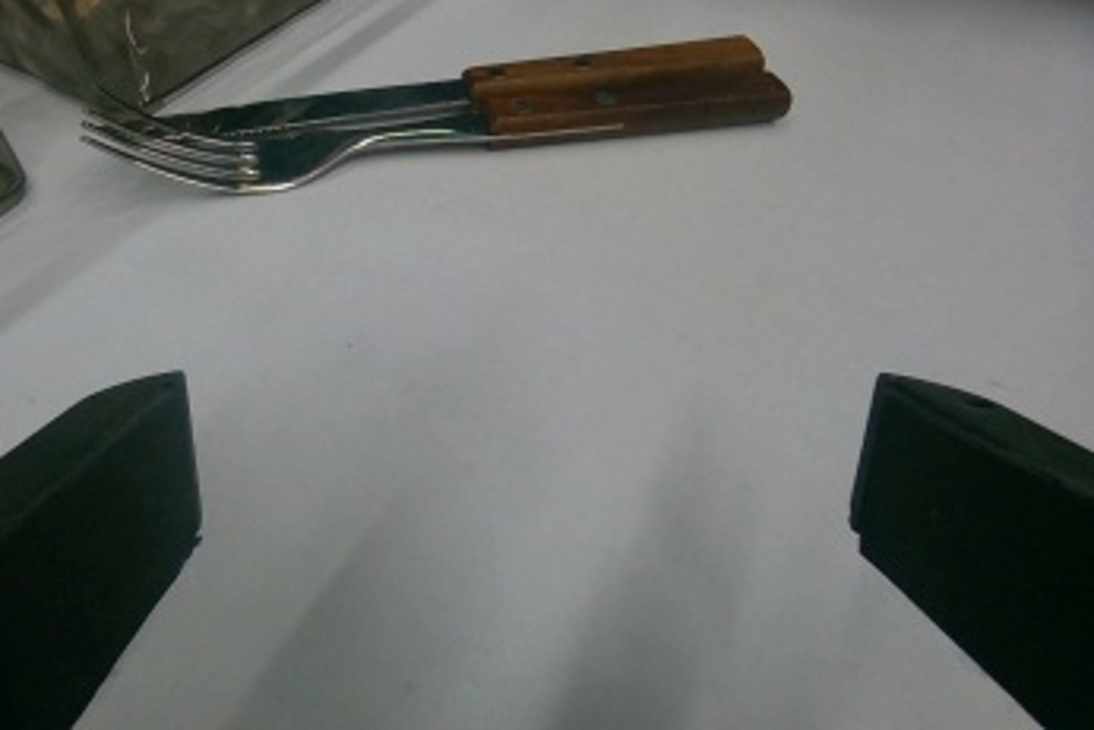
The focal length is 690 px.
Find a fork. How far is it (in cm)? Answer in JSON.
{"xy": [273, 162], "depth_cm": 18.9}
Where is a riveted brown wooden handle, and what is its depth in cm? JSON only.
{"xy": [700, 58], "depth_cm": 21.6}
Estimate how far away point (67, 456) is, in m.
0.07
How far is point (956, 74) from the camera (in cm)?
24.8
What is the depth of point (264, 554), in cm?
12.8
